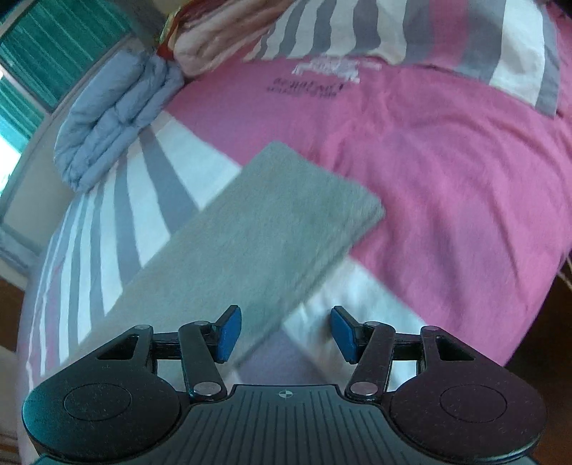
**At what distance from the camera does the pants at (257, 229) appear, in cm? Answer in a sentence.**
Looking through the camera, the pants at (257, 229) are about 20.2 cm away.

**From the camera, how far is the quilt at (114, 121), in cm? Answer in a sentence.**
The depth at the quilt at (114, 121) is 61.6 cm.

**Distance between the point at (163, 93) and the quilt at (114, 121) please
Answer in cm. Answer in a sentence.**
In the real scene, the point at (163, 93) and the quilt at (114, 121) are separated by 17.5 cm, point to point.

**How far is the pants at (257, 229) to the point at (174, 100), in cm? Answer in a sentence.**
The segment joining the pants at (257, 229) and the point at (174, 100) has a length of 66.0 cm.

